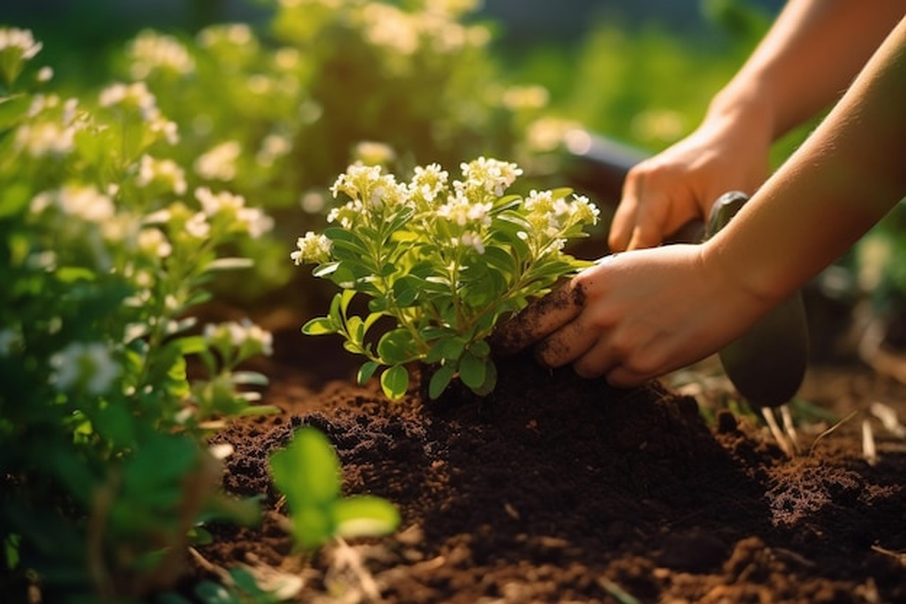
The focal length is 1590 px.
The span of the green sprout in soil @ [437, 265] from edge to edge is 18 centimetres.
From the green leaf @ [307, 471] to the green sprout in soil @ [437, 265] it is 21 centimetres.
